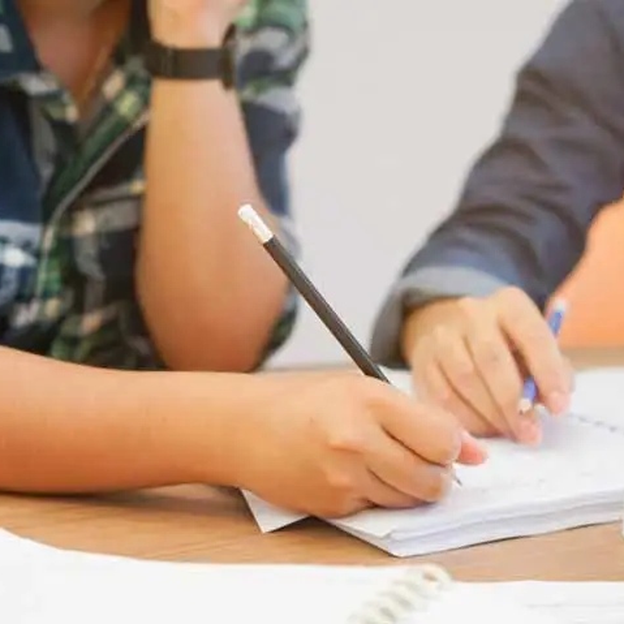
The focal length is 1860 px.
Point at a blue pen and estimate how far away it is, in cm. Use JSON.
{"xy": [529, 379], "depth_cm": 108.8}
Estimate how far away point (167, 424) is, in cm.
96.0
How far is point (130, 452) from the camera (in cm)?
95.9
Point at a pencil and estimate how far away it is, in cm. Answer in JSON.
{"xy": [313, 296], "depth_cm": 97.0}
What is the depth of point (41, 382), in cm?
99.1
